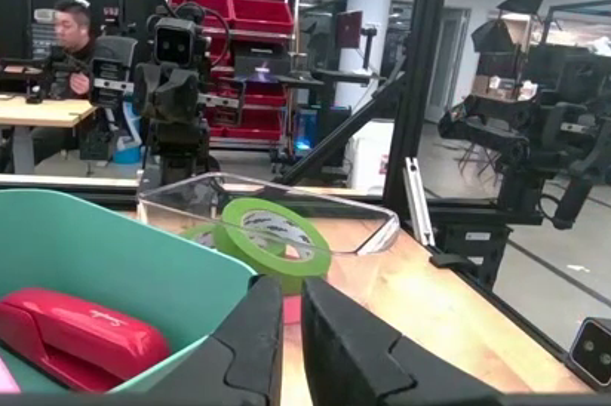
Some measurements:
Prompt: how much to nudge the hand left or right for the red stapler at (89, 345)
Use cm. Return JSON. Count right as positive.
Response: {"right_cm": -12.1}

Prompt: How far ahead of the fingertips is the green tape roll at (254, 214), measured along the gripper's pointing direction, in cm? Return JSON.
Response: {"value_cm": 38.6}

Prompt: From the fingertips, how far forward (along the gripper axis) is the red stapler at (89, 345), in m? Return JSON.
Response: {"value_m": 0.181}

